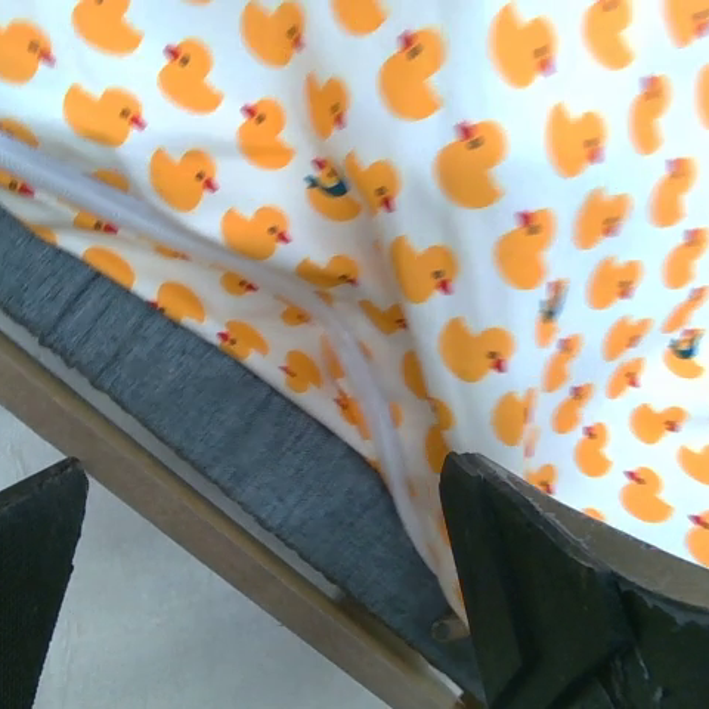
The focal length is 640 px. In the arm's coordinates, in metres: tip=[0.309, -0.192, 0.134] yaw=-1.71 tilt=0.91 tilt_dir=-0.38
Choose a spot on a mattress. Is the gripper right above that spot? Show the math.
Mattress: at (282, 466)
Spot straight below the gripper: (236, 444)
Offset right in the image ≈ 0.015 m
Offset up in the image ≈ -0.007 m
Image right, in the arm's axes = (cos(yaw), sin(yaw)) = (cos(-1.71), sin(-1.71)) = (-0.139, -0.990)
Image up, in the arm's axes = (-sin(yaw), cos(yaw)) = (0.990, -0.139)
Move = offset right · image right + offset up · image up = 0.015 · (-0.139, -0.990) + (-0.007) · (0.990, -0.139) = (-0.009, -0.014) m
Target = tip + move = (0.309, -0.192) + (-0.009, -0.014) = (0.300, -0.206) m
Length of the move = √((-0.009)² + (-0.014)²) = 0.017 m
Lined up (within 0.02 m)? 0.017 < 0.02, so yes
